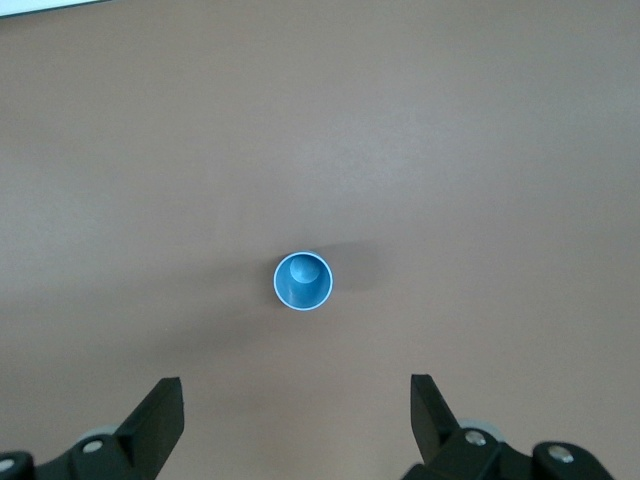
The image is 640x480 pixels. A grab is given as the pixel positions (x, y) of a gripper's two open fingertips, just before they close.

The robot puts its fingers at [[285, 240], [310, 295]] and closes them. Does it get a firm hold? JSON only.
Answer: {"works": false, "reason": "finger_hits_object"}

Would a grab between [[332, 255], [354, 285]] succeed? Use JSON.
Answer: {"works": false, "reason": "misses"}

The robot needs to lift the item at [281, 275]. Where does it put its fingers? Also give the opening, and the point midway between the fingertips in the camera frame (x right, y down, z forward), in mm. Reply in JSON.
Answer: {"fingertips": [[269, 287], [329, 301]], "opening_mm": 90, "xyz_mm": [-34, 78, 570]}

